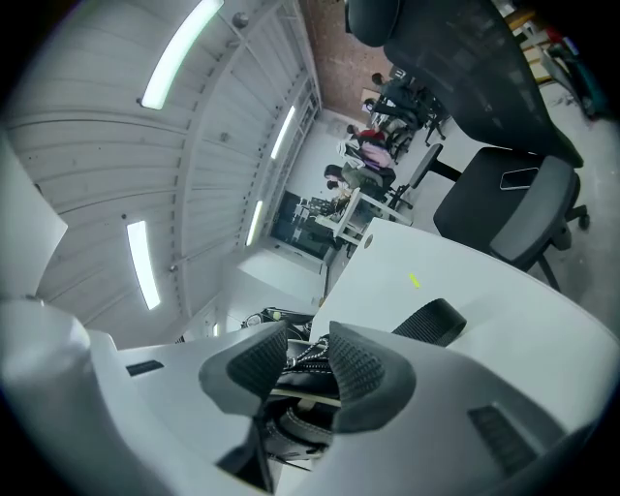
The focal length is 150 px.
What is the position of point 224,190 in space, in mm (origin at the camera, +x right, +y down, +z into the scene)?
(-1599, -1154, 2416)

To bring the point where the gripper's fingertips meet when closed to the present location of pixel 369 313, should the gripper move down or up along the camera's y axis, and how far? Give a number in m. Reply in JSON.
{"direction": "down", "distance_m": 0.088}

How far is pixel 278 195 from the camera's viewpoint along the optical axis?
4.338 meters

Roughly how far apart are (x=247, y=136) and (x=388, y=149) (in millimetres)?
2869

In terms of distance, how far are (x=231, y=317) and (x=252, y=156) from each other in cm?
440.1

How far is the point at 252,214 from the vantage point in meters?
3.519

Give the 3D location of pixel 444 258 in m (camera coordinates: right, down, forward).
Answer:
(0.194, 0.010, 0.165)

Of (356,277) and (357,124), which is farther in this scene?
(357,124)

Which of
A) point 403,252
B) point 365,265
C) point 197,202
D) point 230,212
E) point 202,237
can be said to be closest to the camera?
point 403,252

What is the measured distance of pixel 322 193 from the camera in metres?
4.198

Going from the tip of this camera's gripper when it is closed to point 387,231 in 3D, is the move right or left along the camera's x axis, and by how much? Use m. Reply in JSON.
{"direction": "right", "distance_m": 0.238}

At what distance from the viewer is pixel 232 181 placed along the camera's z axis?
2488 millimetres

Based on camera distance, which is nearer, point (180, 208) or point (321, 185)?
point (180, 208)

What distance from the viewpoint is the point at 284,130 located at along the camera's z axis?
245.1cm

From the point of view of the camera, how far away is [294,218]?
4628 millimetres

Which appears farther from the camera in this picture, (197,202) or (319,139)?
(319,139)

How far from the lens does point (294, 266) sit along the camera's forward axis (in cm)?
431.6

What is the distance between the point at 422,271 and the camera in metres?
0.201

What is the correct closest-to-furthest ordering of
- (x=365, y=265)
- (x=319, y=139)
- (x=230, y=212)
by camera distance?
1. (x=365, y=265)
2. (x=230, y=212)
3. (x=319, y=139)

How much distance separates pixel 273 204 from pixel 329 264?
108.88 inches

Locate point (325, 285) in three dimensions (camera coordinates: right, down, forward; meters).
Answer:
(0.456, 0.967, 4.084)

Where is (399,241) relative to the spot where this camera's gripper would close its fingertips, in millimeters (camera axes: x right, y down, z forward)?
(221, -76, 206)

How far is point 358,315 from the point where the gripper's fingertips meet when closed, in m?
0.296

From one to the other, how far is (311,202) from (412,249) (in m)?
1.498

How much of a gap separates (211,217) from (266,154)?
1876 millimetres

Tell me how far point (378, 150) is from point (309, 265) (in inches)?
146.13

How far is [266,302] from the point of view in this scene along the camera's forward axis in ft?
11.331
